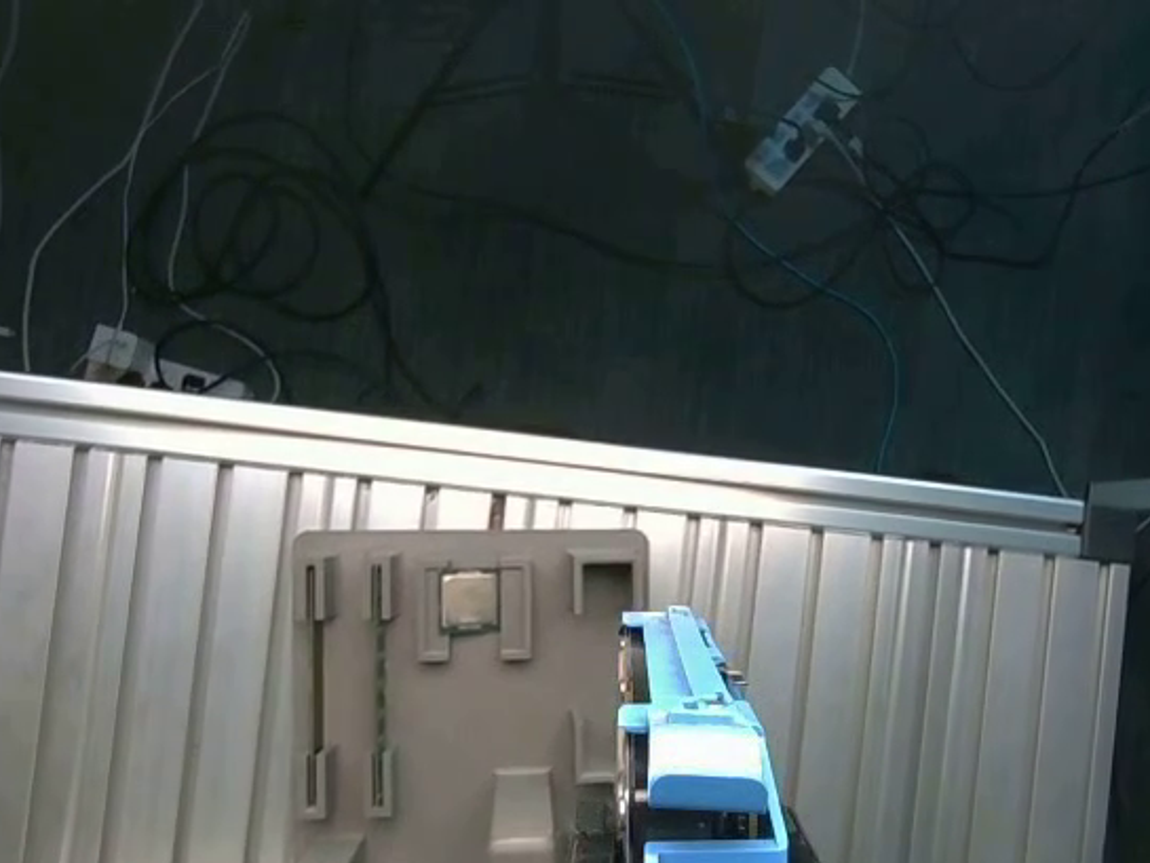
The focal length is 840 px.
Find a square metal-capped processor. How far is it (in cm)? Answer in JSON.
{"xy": [467, 589], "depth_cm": 48.4}
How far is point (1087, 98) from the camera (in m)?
1.452
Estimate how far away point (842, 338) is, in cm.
140.2
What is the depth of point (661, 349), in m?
1.363
